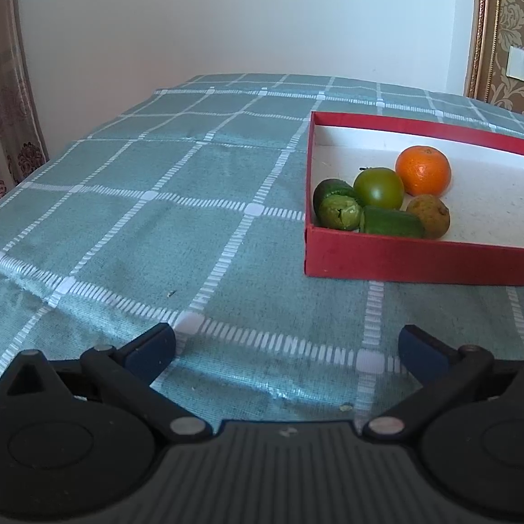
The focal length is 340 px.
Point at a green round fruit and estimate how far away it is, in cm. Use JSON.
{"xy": [378, 187], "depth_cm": 20.7}
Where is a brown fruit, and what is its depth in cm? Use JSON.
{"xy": [426, 207], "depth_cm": 19.5}
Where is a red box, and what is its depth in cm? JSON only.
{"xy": [515, 197], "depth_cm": 25.9}
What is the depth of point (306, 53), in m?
0.742
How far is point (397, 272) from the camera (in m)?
0.175
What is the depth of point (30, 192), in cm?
27.0
